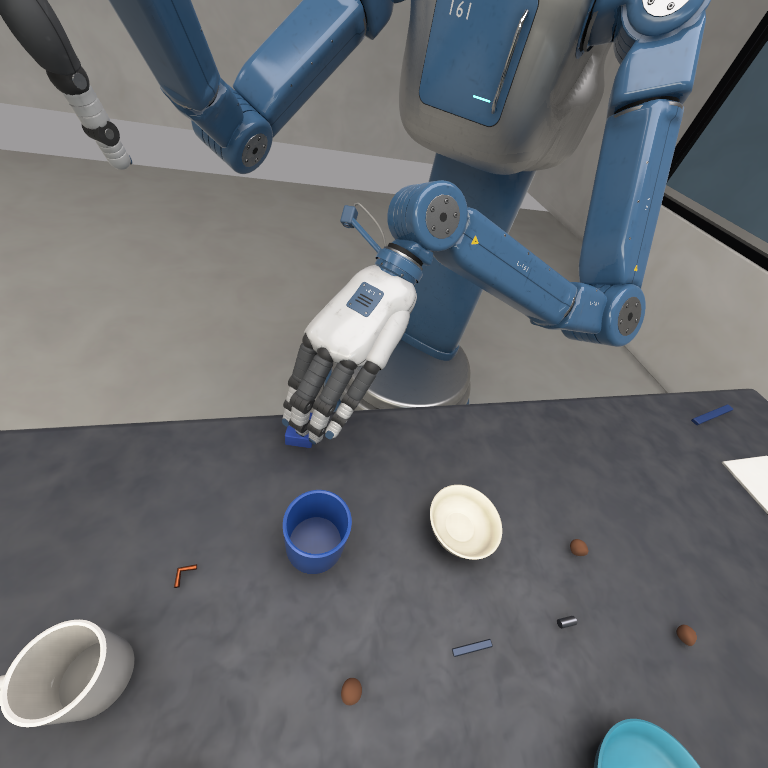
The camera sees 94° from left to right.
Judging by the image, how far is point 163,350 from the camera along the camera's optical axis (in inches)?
61.80

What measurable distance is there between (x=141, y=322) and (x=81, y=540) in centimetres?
153.7

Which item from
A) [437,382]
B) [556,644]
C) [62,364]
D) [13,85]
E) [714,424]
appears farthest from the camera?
[13,85]

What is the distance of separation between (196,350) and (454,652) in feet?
5.18

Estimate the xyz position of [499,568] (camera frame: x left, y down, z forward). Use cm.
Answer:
(-15.4, 24.6, 47.7)

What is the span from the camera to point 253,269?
6.869 feet

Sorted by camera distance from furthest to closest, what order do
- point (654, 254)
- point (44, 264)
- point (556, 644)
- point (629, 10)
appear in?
point (654, 254), point (44, 264), point (629, 10), point (556, 644)

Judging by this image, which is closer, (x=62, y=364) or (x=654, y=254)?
(x=62, y=364)

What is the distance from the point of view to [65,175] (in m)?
2.42

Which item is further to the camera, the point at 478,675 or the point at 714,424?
the point at 714,424

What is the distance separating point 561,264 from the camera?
2.92m

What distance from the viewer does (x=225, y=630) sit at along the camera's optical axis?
38.2 cm

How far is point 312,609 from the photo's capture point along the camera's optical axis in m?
0.41

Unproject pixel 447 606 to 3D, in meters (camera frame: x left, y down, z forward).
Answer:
(-0.077, 0.271, 0.436)

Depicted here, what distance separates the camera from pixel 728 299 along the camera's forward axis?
173.0 cm

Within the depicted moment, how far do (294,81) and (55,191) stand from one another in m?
2.57

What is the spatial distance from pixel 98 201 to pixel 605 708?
10.430 feet

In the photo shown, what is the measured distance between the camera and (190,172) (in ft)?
9.18

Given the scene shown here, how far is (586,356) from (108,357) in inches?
95.78

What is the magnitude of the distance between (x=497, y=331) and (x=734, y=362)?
43.57 inches

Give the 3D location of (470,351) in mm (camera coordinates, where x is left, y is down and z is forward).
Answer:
(-472, -177, 1954)

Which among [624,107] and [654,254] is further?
[654,254]

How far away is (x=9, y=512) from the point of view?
16.44 inches
